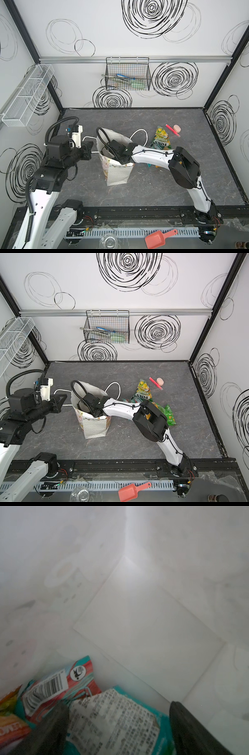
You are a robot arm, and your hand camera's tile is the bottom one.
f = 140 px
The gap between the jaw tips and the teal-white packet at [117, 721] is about 0.3 in.
